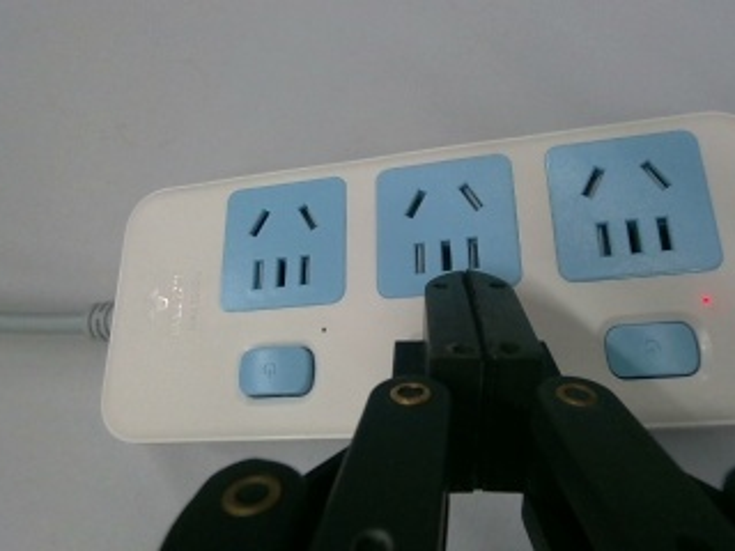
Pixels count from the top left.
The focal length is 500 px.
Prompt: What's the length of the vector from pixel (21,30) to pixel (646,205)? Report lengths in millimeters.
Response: 272 mm

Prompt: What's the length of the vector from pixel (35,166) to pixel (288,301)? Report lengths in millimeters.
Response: 150 mm

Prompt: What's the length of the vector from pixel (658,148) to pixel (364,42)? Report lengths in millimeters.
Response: 112 mm

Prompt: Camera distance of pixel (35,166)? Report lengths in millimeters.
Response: 211 mm

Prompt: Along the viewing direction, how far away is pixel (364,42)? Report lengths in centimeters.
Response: 17.9 cm

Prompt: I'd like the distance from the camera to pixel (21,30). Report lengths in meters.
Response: 0.239 m

